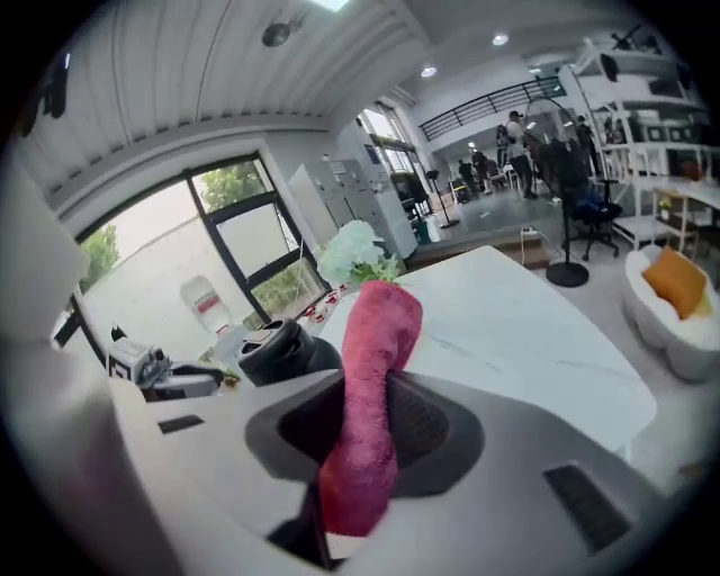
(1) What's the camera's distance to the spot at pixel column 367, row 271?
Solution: The depth is 0.28 m.
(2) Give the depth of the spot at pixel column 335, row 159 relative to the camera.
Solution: The depth is 2.30 m.
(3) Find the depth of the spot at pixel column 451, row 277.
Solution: Its depth is about 0.54 m.
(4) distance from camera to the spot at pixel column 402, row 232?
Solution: About 2.47 m from the camera.
